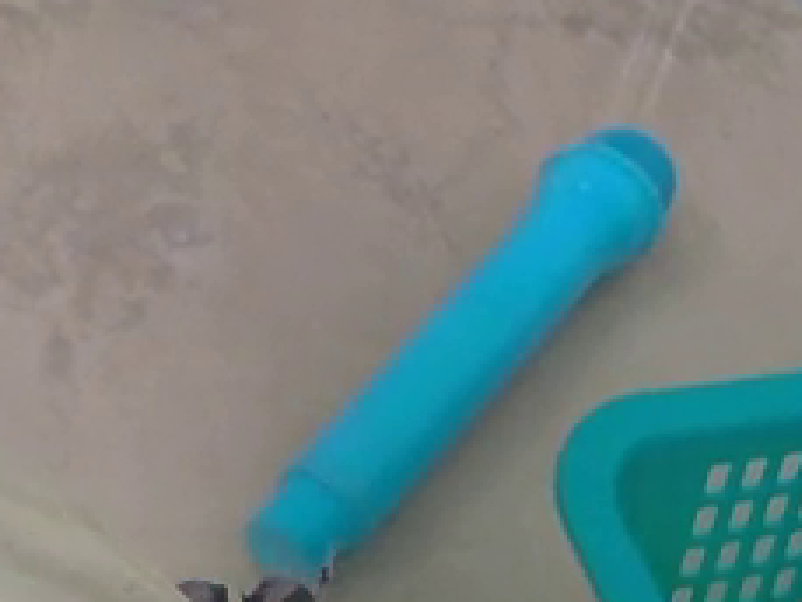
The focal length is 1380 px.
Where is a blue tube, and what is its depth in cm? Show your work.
Pixel: (460, 358)
Opposite edges: (424, 321), (500, 393)
Span in the image = √((500 − 424)² + (393 − 321)²) = 105 px
Physical span ≈ 3.4 cm
Distance = focal length × physical span / span in the image = 1380 × 3.4 / 105 = 44.7 cm
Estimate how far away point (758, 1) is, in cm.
70.1
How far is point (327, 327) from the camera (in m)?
0.488
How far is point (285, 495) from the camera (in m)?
0.400
